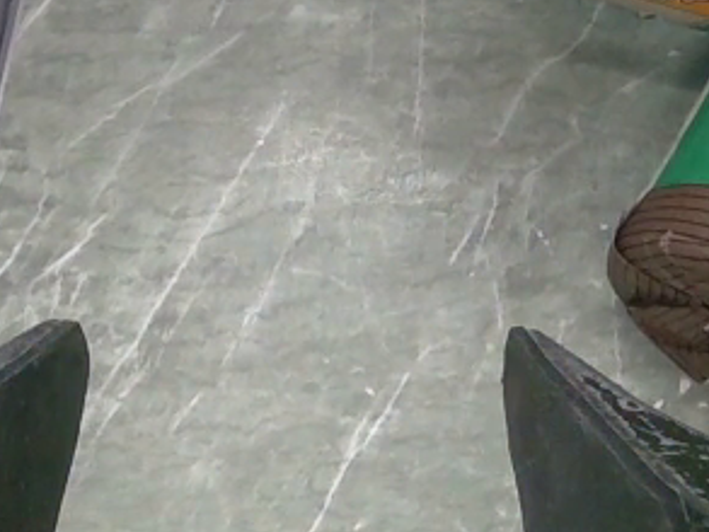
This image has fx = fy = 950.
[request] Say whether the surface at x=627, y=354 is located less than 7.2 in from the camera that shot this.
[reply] no
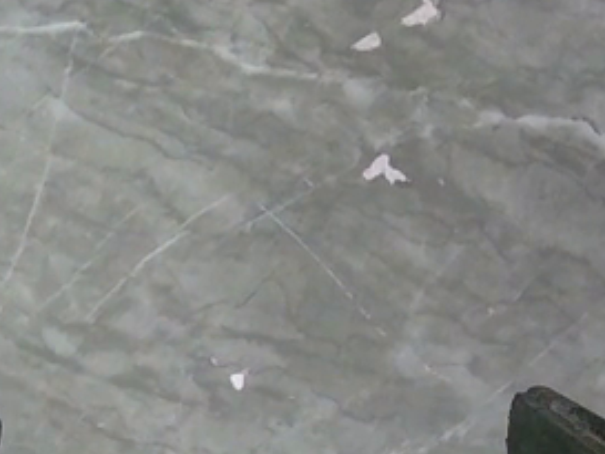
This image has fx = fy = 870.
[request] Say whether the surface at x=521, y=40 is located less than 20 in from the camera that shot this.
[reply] yes
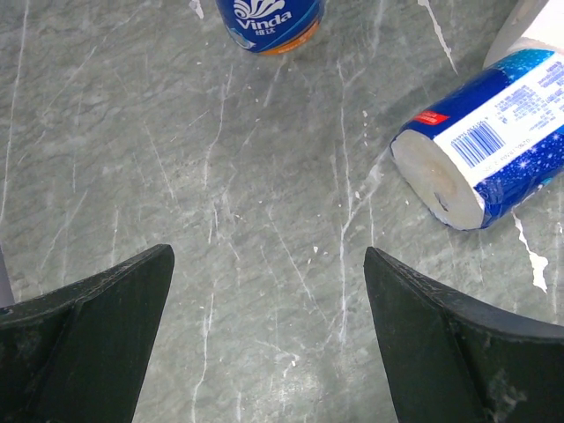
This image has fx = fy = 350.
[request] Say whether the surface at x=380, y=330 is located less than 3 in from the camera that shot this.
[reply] no
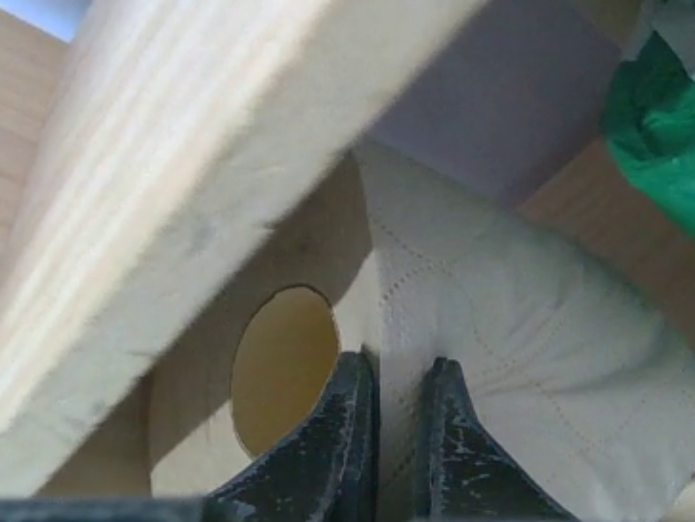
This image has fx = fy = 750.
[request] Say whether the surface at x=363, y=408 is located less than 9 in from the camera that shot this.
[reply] yes
